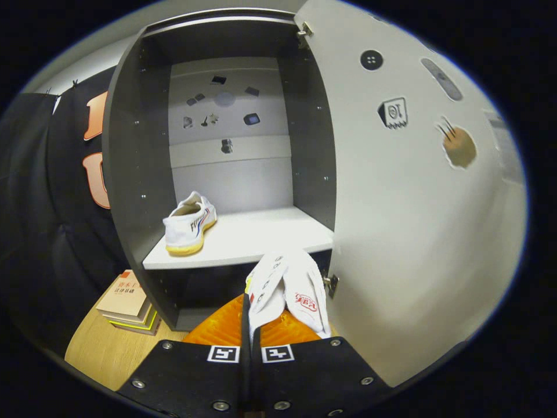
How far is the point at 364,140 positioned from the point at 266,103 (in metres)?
0.421

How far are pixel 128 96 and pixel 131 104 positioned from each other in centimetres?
2.5

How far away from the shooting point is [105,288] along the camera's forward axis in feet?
2.056

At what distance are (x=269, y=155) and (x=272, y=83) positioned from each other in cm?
29.3

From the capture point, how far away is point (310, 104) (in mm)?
350

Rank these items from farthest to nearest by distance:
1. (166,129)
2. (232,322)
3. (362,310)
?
(166,129) > (362,310) > (232,322)

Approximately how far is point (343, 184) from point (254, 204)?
1.081 ft

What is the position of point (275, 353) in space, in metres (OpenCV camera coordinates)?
(0.002, 0.071, 0.059)

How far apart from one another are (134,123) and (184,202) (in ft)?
0.703

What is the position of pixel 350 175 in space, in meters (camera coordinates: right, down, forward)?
(0.102, -0.054, 0.253)

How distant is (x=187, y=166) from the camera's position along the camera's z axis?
0.478 m

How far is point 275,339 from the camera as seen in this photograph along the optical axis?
0.252 ft

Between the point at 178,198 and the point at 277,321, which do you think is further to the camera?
the point at 178,198

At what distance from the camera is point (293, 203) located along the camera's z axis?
0.584 metres

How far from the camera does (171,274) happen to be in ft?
1.192

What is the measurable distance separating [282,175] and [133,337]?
701mm

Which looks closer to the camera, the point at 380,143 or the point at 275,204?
the point at 380,143

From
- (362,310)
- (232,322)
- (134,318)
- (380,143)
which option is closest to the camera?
(232,322)

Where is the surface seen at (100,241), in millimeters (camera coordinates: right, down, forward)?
(-864, 176, 616)

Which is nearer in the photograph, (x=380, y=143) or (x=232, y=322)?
(x=232, y=322)

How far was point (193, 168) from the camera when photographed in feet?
1.590

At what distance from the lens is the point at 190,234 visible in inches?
10.97

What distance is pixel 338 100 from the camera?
227mm
